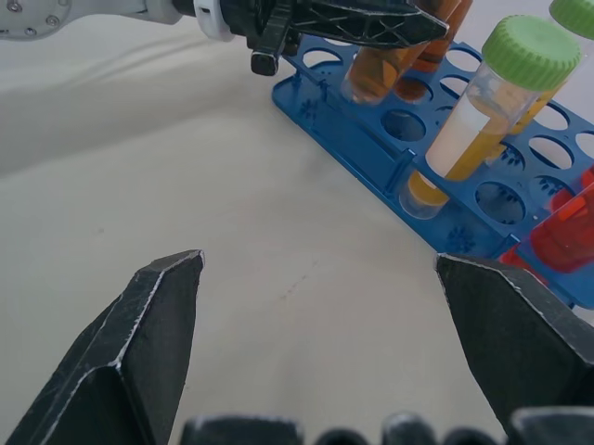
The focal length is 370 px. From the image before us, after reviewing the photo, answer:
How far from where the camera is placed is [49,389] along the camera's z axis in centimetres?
5.5

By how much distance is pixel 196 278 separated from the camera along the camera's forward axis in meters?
0.099

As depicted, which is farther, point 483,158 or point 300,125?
point 300,125

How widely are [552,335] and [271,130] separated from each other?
0.239m

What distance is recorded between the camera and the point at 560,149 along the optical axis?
271mm

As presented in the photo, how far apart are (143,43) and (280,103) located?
0.130 metres

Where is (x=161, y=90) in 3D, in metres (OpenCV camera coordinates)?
(-0.099, -0.099, 0.275)

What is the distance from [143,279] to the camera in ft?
0.238

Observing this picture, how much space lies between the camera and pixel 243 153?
25.8 cm

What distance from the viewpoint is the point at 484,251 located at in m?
0.211

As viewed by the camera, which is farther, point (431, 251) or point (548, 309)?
point (431, 251)

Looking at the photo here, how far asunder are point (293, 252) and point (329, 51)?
14.3cm

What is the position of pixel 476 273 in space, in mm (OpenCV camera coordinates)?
(42, 12, 83)

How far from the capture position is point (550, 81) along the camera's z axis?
14.5 cm

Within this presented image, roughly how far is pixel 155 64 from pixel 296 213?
171 mm

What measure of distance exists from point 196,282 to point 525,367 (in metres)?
0.077

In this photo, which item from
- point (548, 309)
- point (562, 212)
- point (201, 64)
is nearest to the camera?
point (548, 309)

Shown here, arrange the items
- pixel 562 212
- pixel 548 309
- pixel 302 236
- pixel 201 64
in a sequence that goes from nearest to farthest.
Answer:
pixel 548 309 < pixel 562 212 < pixel 302 236 < pixel 201 64

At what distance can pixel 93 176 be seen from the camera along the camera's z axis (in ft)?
0.741

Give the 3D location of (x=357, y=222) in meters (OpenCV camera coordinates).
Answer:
(0.043, 0.001, 0.244)

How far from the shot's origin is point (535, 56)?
0.457 feet

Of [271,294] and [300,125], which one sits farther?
[300,125]

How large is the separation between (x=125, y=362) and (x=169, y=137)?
218 mm
